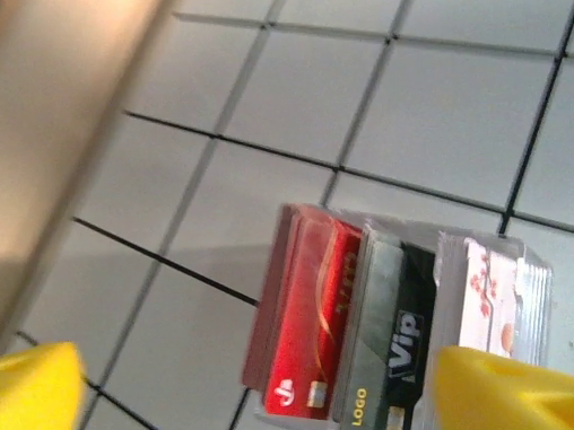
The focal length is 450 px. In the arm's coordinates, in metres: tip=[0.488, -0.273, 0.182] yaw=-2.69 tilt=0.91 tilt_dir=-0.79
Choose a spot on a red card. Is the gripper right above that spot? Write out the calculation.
Red card: pixel (304, 326)
Going straight down, the gripper lands at: (359, 377)
Error right in the picture ≈ -0.020 m
Error up in the picture ≈ 0.021 m
Picture right, in the arm's axes = (cos(yaw), sin(yaw)) = (cos(-2.69), sin(-2.69)) = (-0.900, -0.436)
Picture up, in the arm's axes = (-sin(yaw), cos(yaw)) = (0.436, -0.900)
Move = error right × picture right + error up × picture up = -0.020 × (-0.900, -0.436) + 0.021 × (0.436, -0.900) = (0.027, -0.010) m
Goal = tip + move = (0.488, -0.273) + (0.027, -0.010) = (0.515, -0.283) m
Distance to move = √(0.027² + (-0.010)²) = 0.029 m
Lined up (within 0.02 m)? 0.029 ≥ 0.02, so no
